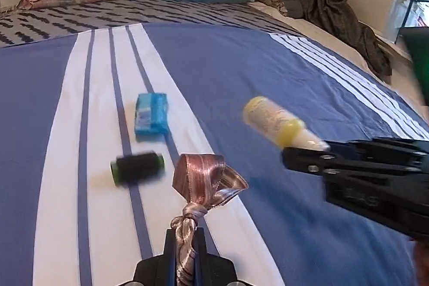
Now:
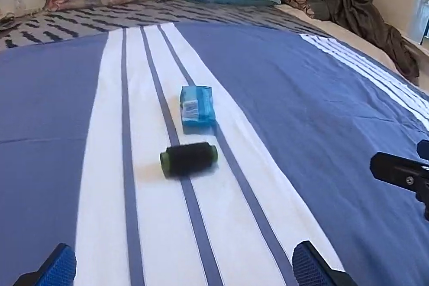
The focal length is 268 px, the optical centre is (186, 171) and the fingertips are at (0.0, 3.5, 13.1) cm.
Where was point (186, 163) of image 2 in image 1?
[134, 172]
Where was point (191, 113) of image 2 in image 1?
[143, 122]
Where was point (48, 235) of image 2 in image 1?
[9, 244]
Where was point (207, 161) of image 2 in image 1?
[154, 170]
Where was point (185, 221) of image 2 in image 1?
[131, 229]
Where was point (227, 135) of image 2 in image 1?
[177, 143]
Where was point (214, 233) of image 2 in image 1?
[157, 241]
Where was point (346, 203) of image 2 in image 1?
[291, 211]
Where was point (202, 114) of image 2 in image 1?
[154, 123]
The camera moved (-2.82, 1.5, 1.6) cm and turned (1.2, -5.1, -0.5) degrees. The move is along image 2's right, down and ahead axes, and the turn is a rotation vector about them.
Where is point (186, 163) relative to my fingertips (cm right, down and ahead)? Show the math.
Same point in image 1: (134, 172)
Lens distortion: small
Without the rotation = (134, 172) rotated by (-1.2, 5.1, 0.5) degrees = (158, 177)
Shift in x = 158 - 186 = -28 px
Pixels from centre = 158 - 186 = -28 px
Depth = (focal length × move right - pixels from centre × move ahead) / shift = (268 × (-2.82) - (-28) × 1.6) / (-28) = (-755.76 - (-44.8)) / (-28) = -710.96 / (-28) = 25.4 cm
Right of the camera = (x - centre x) × depth / focal length = (186 - 186) × 25.4 / 268 = 0.0 cm
Down from the camera = (y - centre y) × depth / focal length = (163 - 171) × 25.4 / 268 = -0.8 cm
From the fingertips = (right, down, depth) - fingertips = (0.0, -0.8, 25.4) - (0.0, 3.5, 13.1) = (0.0, -4.3, 12.3) cm
Would the fingertips close on that exact spot? no
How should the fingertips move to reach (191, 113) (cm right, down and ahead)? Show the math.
Same point in image 1: (143, 122)
Lens distortion: small
Without the rotation = (143, 122) rotated by (-1.2, 5.1, 0.5) degrees = (168, 128)
Shift in x = 168 - 191 = -23 px
Pixels from centre = 168 - 186 = -18 px
Depth = (focal length × move right - pixels from centre × move ahead) / shift = (268 × (-2.82) - (-18) × 1.6) / (-23) = (-755.76 - (-28.8)) / (-23) = -726.96 / (-23) = 31.6 cm
Right of the camera = (x - centre x) × depth / focal length = (191 - 186) × 31.6 / 268 = 0.6 cm
Down from the camera = (y - centre y) × depth / focal length = (113 - 171) × 31.6 / 268 = -6.8 cm
From the fingertips = (right, down, depth) - fingertips = (0.6, -6.8, 31.6) - (0.0, 3.5, 13.1) = (0.6, -10.3, 18.5) cm
Would the fingertips close on that exact spot? no
